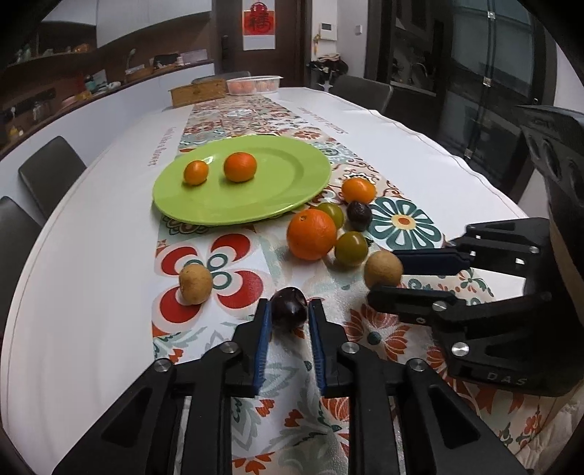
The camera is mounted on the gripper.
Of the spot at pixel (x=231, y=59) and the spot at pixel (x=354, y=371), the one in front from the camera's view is the spot at pixel (x=354, y=371).
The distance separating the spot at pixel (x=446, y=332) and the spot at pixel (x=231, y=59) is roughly 253.9 centimetres.
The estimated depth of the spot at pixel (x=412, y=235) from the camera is 20.1 centimetres.
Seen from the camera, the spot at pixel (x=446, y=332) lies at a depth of 7.6 centimetres.
